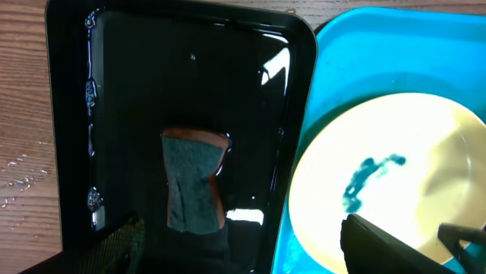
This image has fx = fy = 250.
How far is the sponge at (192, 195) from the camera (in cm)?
23.0
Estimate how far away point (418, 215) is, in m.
0.24
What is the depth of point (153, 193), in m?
0.24
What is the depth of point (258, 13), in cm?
16.9
